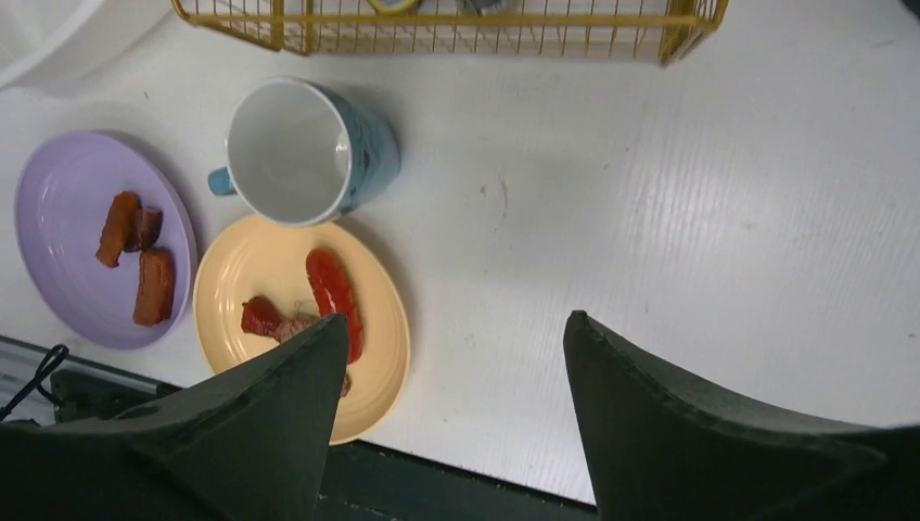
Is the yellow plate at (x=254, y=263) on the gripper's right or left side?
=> Easy: left.
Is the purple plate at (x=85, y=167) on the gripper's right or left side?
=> Easy: left.
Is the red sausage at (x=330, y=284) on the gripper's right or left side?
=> Easy: left.
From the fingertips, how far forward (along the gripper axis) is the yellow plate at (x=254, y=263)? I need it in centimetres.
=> Something like 17.2 cm.
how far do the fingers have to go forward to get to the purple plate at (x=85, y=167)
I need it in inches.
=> About 10.0 in, forward only.
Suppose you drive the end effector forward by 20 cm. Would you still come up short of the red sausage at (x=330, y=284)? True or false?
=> false
